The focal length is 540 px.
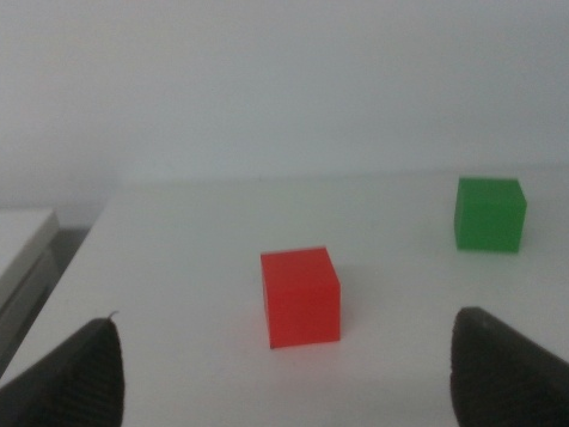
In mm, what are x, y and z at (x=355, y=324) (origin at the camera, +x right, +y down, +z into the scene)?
(53, 83, 404)

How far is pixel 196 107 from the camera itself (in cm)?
61.3

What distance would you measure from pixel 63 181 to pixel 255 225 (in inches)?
10.51

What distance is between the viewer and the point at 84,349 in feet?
0.319

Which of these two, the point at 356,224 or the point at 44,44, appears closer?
the point at 356,224

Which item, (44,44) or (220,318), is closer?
(220,318)

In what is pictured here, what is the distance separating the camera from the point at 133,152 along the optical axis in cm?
63.9

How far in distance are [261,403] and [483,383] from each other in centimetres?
25.9

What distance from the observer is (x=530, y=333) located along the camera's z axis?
386 millimetres

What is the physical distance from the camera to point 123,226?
1.847ft

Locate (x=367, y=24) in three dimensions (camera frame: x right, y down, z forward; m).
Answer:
(0.087, -0.198, 0.573)

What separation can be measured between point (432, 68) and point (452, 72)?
23 mm

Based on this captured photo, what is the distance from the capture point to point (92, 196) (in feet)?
2.188

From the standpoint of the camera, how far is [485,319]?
108mm

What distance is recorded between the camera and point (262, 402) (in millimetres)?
342

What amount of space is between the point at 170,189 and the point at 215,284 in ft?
0.704

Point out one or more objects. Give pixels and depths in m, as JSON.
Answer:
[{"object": "green cube", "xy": [490, 214], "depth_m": 0.463}, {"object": "red cube", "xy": [300, 296], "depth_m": 0.364}]

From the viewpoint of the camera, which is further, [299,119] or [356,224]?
[299,119]
